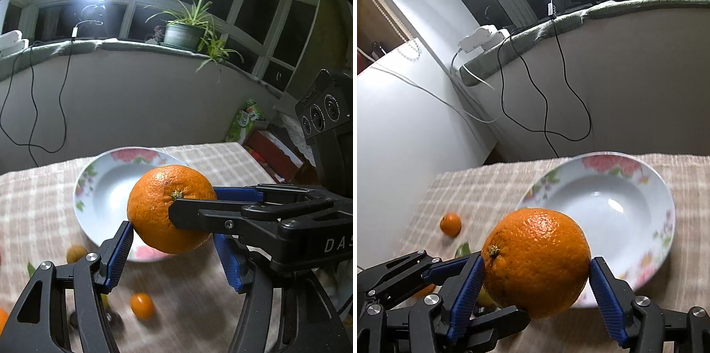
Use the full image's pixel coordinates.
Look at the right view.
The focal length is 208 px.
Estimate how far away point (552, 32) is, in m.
0.352
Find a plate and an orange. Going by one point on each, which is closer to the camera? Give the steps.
Plate: pixel (617, 203), depth: about 22.2 cm
Orange: pixel (536, 260), depth: about 10.4 cm
Compare the depths: 10.4 < 22.2
Closer: orange
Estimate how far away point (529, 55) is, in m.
0.422
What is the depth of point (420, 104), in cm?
49.7
